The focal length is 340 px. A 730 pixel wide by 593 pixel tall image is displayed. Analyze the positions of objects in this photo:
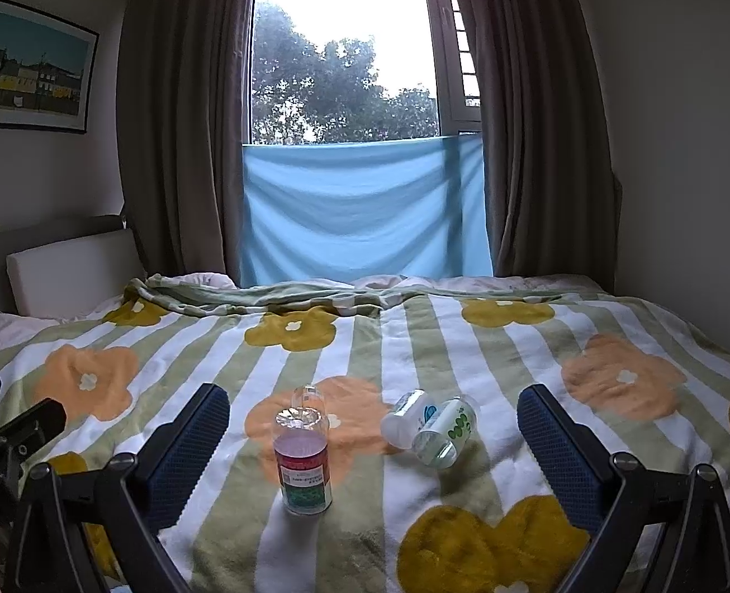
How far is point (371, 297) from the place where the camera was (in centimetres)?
98.6

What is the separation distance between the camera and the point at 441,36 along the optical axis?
1203 millimetres

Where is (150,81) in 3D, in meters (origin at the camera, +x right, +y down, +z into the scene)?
(-0.945, -0.928, 1.060)

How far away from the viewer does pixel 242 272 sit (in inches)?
56.53

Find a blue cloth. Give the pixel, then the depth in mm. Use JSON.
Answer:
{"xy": [365, 210], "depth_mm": 1412}

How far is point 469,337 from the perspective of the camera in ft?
2.405

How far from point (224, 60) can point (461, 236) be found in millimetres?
1280

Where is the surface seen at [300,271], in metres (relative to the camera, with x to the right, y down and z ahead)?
(-0.277, -0.108, 1.471)

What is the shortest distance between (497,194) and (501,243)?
0.196 meters

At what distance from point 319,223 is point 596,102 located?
52.23 inches

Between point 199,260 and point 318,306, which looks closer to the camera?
point 318,306

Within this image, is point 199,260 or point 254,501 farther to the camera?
point 199,260

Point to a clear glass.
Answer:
[309,397]

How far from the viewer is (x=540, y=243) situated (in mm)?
1250

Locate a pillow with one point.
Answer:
(69, 271)

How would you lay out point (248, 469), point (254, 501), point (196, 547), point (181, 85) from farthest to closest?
point (181, 85), point (248, 469), point (254, 501), point (196, 547)

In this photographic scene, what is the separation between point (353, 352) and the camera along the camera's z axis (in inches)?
29.93

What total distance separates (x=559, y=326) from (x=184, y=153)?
1382mm

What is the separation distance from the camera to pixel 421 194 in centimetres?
140.3

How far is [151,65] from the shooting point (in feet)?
3.391
